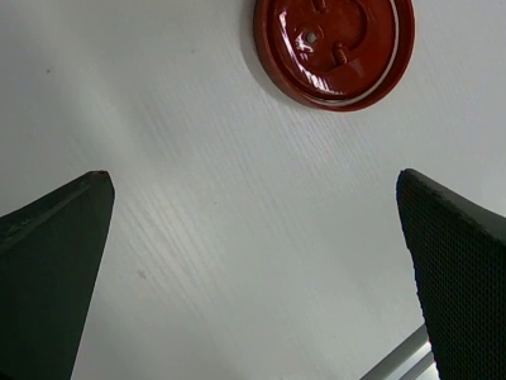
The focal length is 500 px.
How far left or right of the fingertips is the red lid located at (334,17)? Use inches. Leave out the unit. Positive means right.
2.3
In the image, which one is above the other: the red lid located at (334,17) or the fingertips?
the red lid located at (334,17)
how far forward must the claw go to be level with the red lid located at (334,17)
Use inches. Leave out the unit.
7.6
